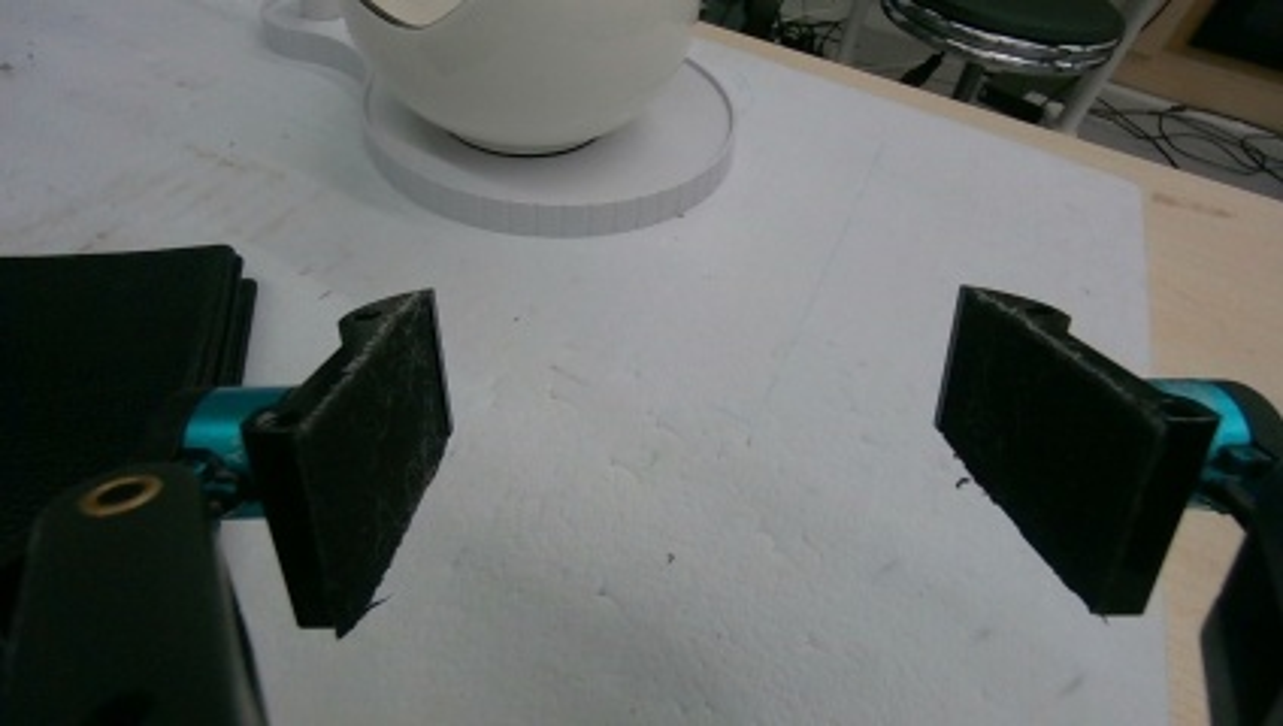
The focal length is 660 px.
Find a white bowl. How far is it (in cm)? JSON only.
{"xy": [528, 74], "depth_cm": 21.6}
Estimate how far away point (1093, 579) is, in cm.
7.7
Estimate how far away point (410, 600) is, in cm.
15.7
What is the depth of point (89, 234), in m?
0.230
